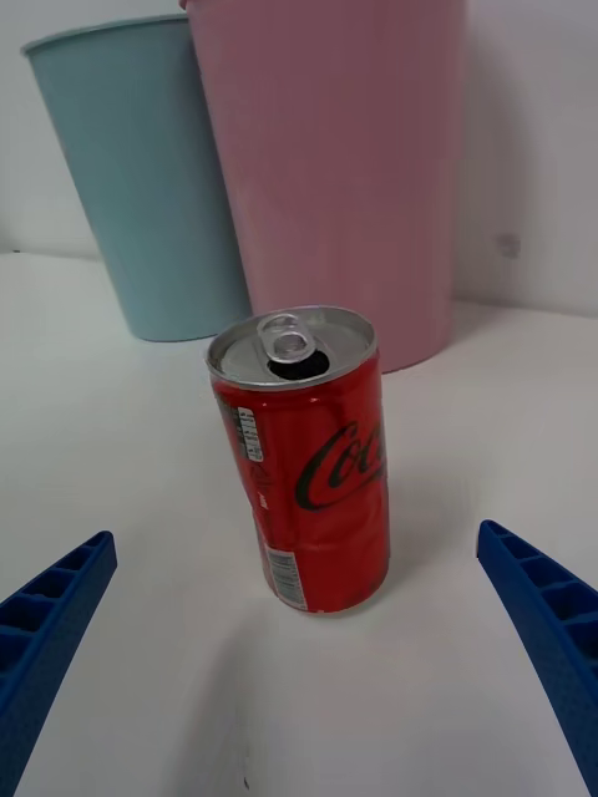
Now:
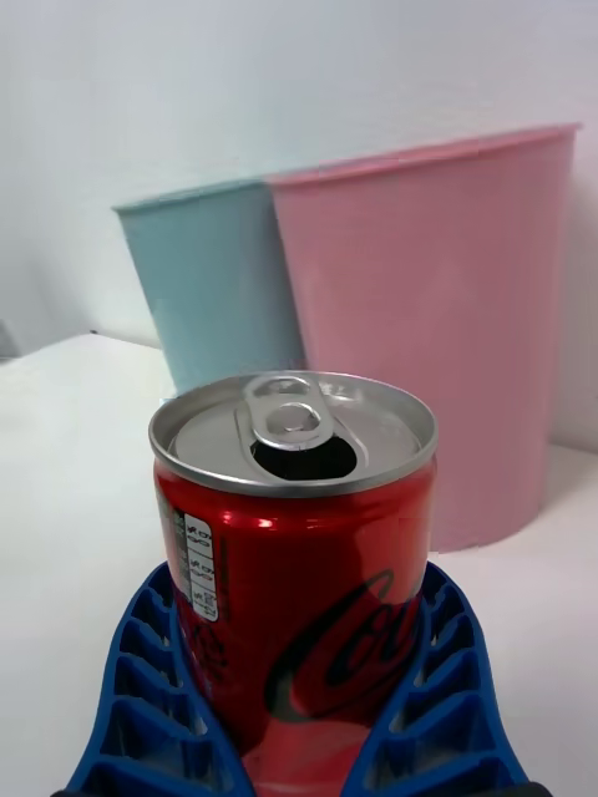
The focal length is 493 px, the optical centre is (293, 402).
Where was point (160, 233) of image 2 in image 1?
[77, 70]
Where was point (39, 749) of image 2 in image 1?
out of view
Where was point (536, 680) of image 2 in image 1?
[431, 450]
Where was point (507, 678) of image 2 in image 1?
[408, 451]
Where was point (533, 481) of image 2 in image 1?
[438, 309]
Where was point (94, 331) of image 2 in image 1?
[17, 251]
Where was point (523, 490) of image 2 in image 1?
[428, 316]
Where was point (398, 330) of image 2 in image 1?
[309, 140]
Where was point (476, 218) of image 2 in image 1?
[375, 13]
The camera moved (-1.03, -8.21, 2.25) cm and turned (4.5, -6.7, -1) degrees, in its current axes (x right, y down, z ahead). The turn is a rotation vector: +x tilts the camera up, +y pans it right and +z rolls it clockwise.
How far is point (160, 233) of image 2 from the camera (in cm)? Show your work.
In image 1: (77, 70)
Lens distortion: too large to triangulate
Depth ≈ 32.7 cm
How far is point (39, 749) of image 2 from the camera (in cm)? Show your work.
In image 1: out of view, so can't triangulate
Depth ≈ 23.7 cm
